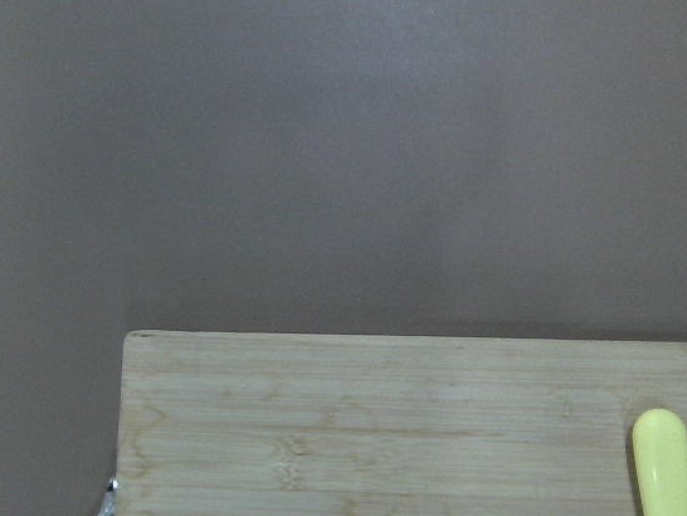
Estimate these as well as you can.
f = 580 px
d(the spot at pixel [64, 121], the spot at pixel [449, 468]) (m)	0.235
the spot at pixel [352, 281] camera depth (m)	0.266
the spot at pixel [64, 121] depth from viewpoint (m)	0.273
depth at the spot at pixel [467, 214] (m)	0.270
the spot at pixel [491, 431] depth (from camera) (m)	0.244
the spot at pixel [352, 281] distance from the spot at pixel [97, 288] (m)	0.118
